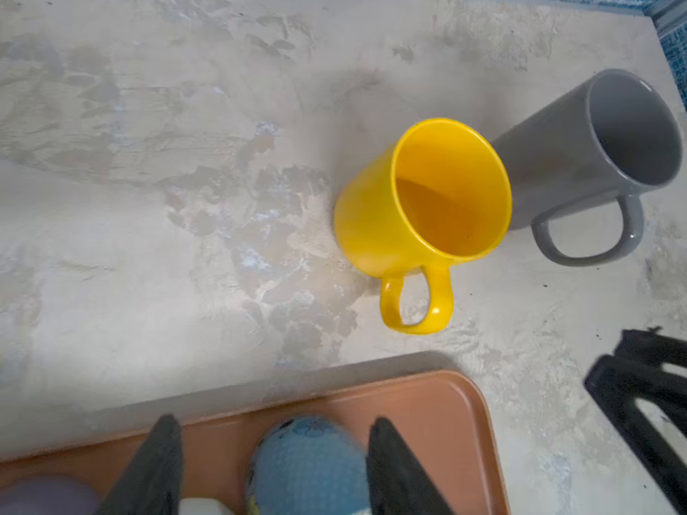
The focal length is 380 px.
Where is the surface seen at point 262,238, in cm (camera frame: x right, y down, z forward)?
(-6.3, -1.4, 28.1)

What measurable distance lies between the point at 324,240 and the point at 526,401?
8.13 inches

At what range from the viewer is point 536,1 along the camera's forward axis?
1.476ft

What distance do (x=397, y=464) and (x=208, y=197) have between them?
0.765 ft

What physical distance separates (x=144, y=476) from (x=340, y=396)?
21.8 centimetres

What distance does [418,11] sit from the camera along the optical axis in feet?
1.249

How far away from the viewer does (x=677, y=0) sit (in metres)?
0.530

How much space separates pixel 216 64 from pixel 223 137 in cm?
6.1

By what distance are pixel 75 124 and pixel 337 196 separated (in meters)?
0.201

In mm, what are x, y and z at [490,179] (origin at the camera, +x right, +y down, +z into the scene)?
(89, -47, 252)

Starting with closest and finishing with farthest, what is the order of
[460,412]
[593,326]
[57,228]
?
[57,228], [460,412], [593,326]

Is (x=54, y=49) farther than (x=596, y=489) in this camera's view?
No

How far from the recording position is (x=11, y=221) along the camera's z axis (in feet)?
0.715

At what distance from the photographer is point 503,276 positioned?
361 mm

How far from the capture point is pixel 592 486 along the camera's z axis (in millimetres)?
356

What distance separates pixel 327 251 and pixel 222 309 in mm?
89

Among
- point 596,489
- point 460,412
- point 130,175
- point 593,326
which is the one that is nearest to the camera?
point 130,175

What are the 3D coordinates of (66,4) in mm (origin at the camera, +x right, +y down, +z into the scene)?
(-212, -181, 250)

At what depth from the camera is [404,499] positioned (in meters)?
0.074

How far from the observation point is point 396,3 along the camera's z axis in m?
0.372

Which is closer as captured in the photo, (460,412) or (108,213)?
(108,213)

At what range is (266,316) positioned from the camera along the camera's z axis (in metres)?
0.274

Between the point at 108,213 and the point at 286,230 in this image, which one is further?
the point at 286,230
